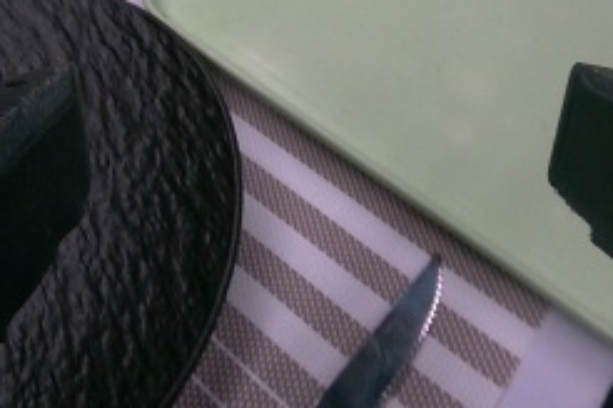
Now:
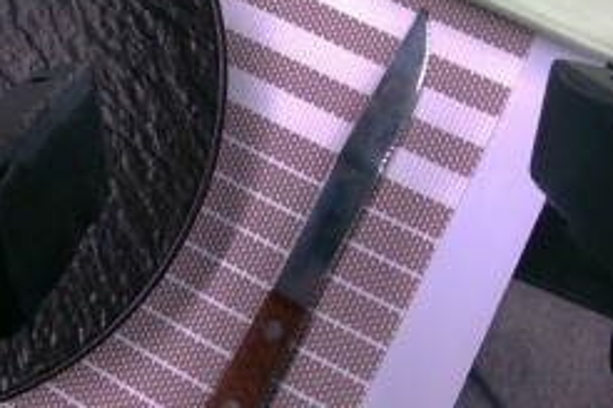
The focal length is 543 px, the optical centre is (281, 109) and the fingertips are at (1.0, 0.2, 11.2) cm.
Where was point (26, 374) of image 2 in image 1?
out of view
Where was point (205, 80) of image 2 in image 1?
[209, 274]
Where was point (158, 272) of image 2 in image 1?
out of view
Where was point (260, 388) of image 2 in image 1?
out of view
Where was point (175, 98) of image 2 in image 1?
[175, 285]
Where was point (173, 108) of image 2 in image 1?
[170, 294]
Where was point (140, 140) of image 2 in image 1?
[128, 320]
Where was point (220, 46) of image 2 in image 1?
[233, 244]
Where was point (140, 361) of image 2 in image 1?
out of view
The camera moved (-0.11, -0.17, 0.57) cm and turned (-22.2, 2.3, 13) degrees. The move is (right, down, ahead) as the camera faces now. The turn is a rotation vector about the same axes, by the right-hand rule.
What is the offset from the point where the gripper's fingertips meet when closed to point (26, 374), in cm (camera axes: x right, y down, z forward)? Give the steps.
Match in image 1: out of view, so can't triangulate
Depth ≈ 16.1 cm
Right of the camera = (x - centre x) × depth / focal length = (26 - 281) × 16.1 / 543 = -7.6 cm
Down from the camera = (y - centre y) × depth / focal length = (374 - 109) × 16.1 / 543 = 7.9 cm
Offset = (right, down, depth) - fingertips = (-7.6, 7.9, 16.1) - (1.0, 0.2, 11.2) = (-8.6, 7.7, 4.9) cm
Between the fingers? no
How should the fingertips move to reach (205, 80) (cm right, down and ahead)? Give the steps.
Match in image 1: (209, 274)
Lens distortion: small
Corrected for the turn = (209, 274) rotated by (22.2, -2.3, -13) degrees = (204, 74)
Shift in y = 74 - 80 = -6 px, too small to triangulate
Depth ≈ 17.0 cm
Right of the camera = (x - centre x) × depth / focal length = (205 - 281) × 17.0 / 543 = -2.4 cm
Down from the camera = (y - centre y) × depth / focal length = (80 - 109) × 17.0 / 543 = -0.9 cm
Offset = (right, down, depth) - fingertips = (-2.4, -0.9, 17.0) - (1.0, 0.2, 11.2) = (-3.4, -1.1, 5.8) cm
Between the fingers? no
